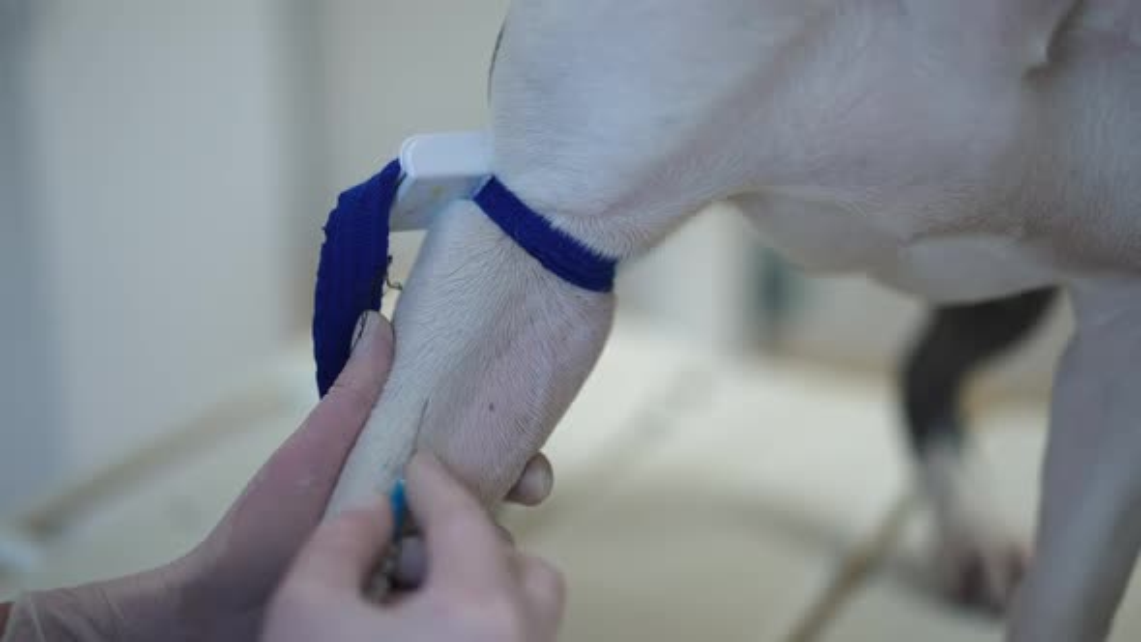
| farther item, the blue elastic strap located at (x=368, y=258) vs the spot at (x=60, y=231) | the spot at (x=60, y=231) |
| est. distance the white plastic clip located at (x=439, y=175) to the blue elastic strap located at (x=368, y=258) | 3 cm |
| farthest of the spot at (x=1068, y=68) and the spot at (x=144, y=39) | the spot at (x=144, y=39) |
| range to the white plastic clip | 57 cm |
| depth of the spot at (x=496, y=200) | 56 cm |
